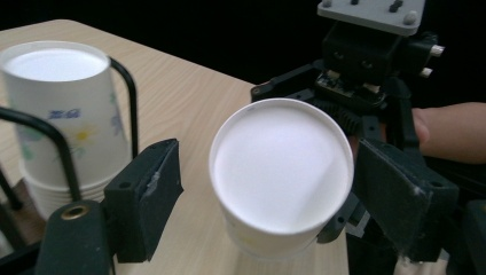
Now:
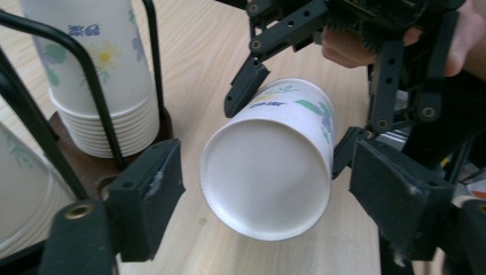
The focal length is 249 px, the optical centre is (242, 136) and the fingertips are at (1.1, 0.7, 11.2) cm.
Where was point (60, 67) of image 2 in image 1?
[35, 144]
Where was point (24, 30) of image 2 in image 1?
[6, 119]
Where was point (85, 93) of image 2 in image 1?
[57, 168]
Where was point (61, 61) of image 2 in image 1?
[37, 139]
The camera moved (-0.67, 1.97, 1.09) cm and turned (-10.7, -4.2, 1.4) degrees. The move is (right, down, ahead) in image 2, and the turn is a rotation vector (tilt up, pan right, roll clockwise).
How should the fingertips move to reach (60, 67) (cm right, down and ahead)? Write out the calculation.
In image 1: (35, 144)
Lens distortion: small
Corrected for the turn = (35, 144) rotated by (10.7, 4.2, -1.4) degrees = (62, 103)
Shift in y = 103 - 67 = 36 px
Pixels from centre = 103 - 136 = -33 px
Depth = (focal length * move down - pixels from centre * move ahead) / shift = (249 * 1.97 - (-33) * 1.09) / 36 = (490.53 - (-35.97)) / 36 = 526.5 / 36 = 14.6 cm
Right of the camera: about -10.8 cm
Down from the camera: about -4.2 cm
From the fingertips = (right, down, depth) - fingertips = (-10.8, -4.2, 14.6) - (1.1, 0.7, 11.2) = (-11.9, -4.9, 3.4) cm
Is that point where the fingertips would close? no
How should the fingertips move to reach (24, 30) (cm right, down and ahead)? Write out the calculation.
In image 1: (6, 119)
Lens distortion: small
Corrected for the turn = (6, 119) rotated by (10.7, 4.2, -1.4) degrees = (32, 79)
Shift in y = 79 - 30 = 49 px
Pixels from centre = 79 - 136 = -57 px
Depth = (focal length * move down - pixels from centre * move ahead) / shift = (249 * 1.97 - (-57) * 1.09) / 49 = (490.53 - (-62.13)) / 49 = 552.66 / 49 = 11.3 cm
Right of the camera = (x - centre x) * depth / focal length = (24 - 242) * 11.3 / 249 = -9.9 cm
Down from the camera = (y - centre y) * depth / focal length = (30 - 136) * 11.3 / 249 = -4.8 cm
From the fingertips = (right, down, depth) - fingertips = (-9.9, -4.8, 11.3) - (1.1, 0.7, 11.2) = (-11.0, -5.5, 0.1) cm
Is that point where the fingertips would close? no
